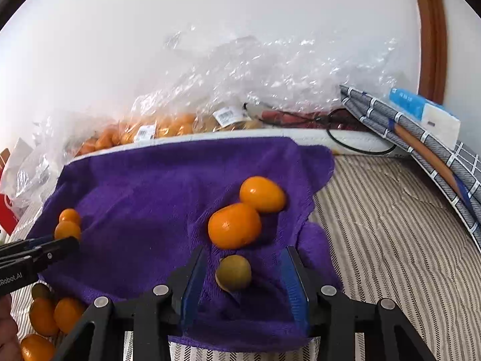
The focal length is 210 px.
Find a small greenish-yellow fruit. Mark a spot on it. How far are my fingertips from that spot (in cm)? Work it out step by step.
Where the fingertips would meet: at (246, 255), depth ≈ 12.9 cm
Small greenish-yellow fruit: at (233, 273), depth ≈ 12.6 cm
Forward = object depth − fingertip depth = 12.6 − 12.9 = -0.3 cm
Right of the fingertips ≈ -0.8 cm
Down from the fingertips ≈ 1.1 cm
Total distance = √(forward² + right² + down²) = √((-0.3)² + (-0.8)² + 1.1²) = 1.4 cm
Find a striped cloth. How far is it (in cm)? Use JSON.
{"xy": [391, 255], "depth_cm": 14.3}
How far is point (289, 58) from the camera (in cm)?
29.0
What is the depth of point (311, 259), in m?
0.12
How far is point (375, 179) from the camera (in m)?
0.22
